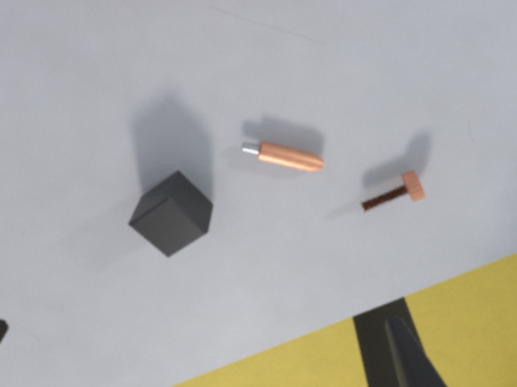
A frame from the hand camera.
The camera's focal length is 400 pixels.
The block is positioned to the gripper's left.
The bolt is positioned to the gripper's right.
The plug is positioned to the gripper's right.
